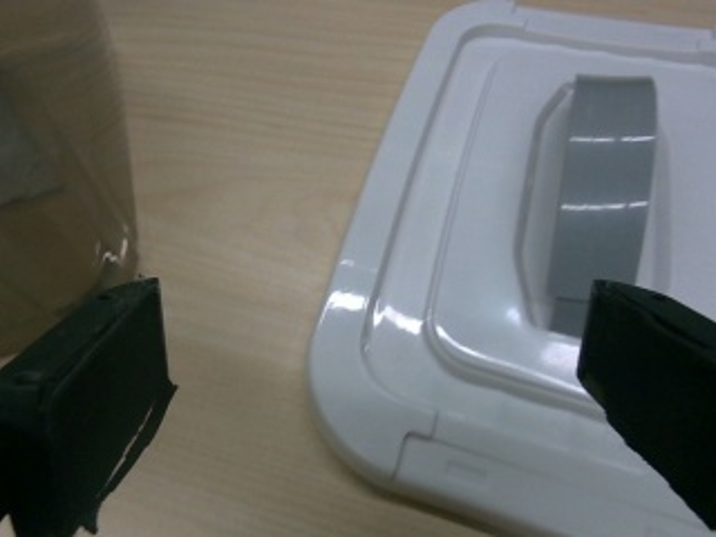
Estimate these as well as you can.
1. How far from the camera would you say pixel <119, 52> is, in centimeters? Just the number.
26
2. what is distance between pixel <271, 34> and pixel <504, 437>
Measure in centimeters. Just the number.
23
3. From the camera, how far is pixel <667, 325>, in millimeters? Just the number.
77
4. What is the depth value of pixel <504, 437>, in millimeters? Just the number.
148
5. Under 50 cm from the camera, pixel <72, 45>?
yes
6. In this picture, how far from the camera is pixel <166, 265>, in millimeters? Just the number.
190
